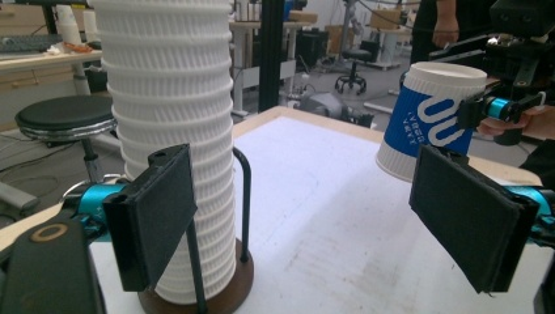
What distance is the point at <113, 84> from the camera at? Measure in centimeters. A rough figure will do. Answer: 16 centimeters
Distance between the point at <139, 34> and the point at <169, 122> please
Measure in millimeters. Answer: 47 millimeters
